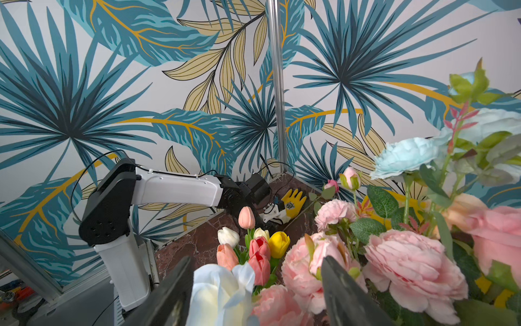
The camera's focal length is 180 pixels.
1. Moving straight from the camera at a steady speed, which of the pale pink bloom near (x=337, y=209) or the pink peony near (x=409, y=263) would be reached sooner?
the pink peony
2. Sliding the pink peony straight sideways out of the frame, which way is the longer trip, right or left?
left
3. If the rule is 'grab the pink peony unless it is closer to the camera than the pale pink bloom', should the pink peony be grabbed?
no
